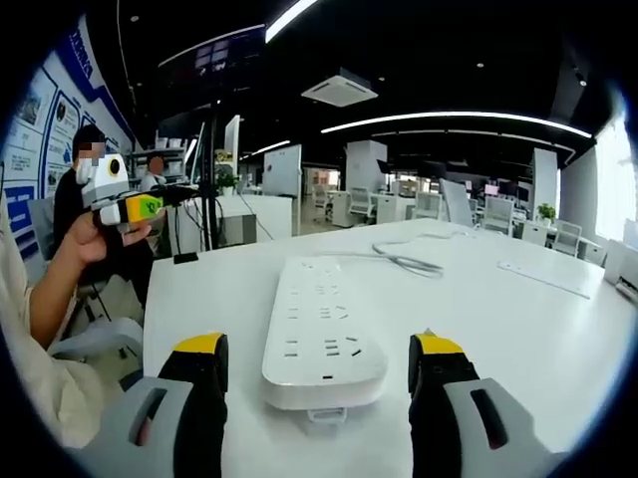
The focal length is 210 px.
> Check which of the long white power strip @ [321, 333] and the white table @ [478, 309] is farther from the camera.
white table
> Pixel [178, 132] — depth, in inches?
35.5
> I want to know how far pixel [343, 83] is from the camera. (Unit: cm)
235.5
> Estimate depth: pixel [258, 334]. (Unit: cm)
17.2
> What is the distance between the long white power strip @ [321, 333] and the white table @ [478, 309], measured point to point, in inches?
8.6
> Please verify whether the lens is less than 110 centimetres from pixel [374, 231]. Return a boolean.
True
